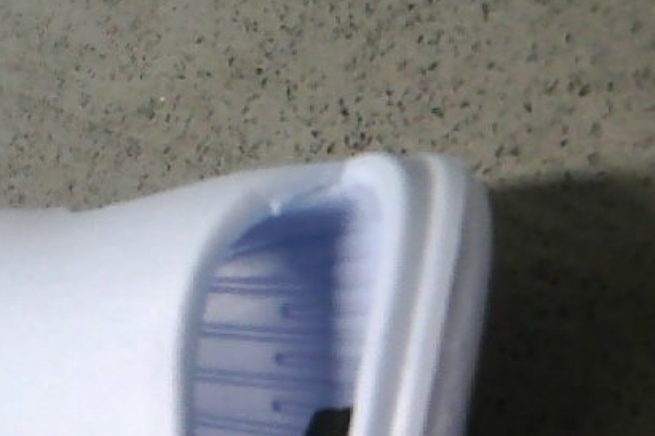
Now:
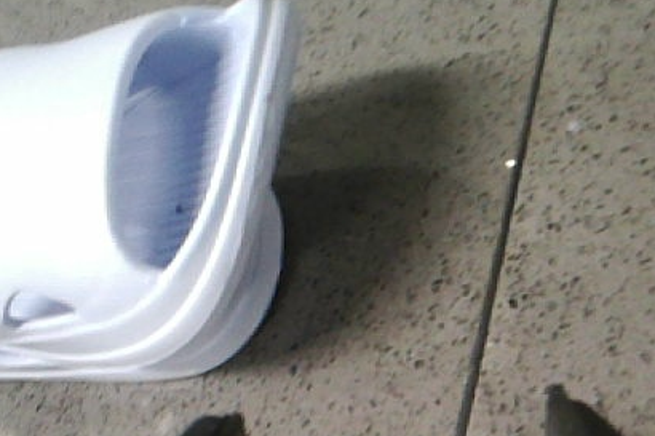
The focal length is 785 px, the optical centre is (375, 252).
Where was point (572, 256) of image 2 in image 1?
out of view
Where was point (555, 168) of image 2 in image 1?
out of view
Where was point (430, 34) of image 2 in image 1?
out of view
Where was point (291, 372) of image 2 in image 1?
out of view
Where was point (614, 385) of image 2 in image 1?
out of view
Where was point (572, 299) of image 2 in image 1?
out of view
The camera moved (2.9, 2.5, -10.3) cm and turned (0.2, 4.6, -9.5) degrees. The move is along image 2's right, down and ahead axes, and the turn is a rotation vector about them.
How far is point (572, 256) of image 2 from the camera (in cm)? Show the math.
Match in image 1: out of view, so can't triangulate
Depth by eye ≈ 21.5 cm
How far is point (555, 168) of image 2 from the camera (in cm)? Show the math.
Match in image 1: out of view, so can't triangulate
Depth by eye ≈ 22.8 cm
